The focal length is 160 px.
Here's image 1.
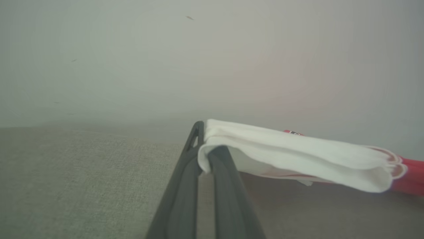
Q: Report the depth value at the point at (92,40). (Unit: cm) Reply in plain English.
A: It's roughly 30.7 cm from the lens.
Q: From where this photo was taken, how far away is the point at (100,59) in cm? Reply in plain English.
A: 32.8 cm.
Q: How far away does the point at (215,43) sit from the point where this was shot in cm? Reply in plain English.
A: Approximately 30.9 cm.
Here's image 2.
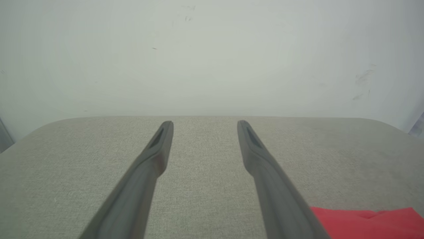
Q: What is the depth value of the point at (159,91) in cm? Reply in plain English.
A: Somewhere near 58.9 cm.
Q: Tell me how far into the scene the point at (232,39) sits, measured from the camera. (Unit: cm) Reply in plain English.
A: Roughly 53.8 cm.
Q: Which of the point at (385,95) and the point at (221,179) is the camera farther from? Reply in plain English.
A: The point at (385,95) lies farther out.
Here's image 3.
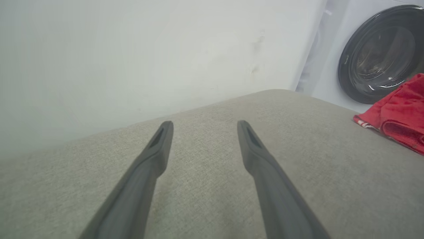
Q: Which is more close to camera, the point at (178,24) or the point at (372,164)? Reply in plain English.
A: The point at (372,164) sits closer.
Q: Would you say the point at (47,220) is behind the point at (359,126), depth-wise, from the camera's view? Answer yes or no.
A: no
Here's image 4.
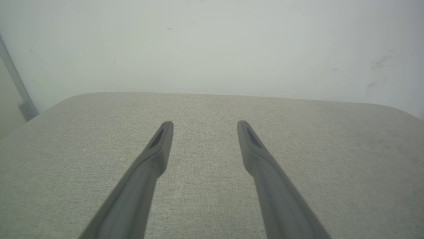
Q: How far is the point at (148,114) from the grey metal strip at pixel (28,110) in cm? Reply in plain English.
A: Approximately 69.8 cm.
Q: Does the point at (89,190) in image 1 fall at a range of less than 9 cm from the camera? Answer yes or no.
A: no
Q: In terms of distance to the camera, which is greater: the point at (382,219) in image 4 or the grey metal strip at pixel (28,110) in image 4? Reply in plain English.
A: That would be the grey metal strip at pixel (28,110) in image 4.
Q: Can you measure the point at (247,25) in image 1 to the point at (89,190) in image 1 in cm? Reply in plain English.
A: Straight line: 33.4 cm.
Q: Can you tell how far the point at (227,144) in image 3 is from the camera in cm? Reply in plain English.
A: Roughly 22.8 cm.
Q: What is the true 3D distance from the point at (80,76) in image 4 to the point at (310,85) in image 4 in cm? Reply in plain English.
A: Somewhere around 92.0 cm.
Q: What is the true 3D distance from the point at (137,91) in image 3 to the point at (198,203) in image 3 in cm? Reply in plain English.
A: Looks like 33.6 cm.
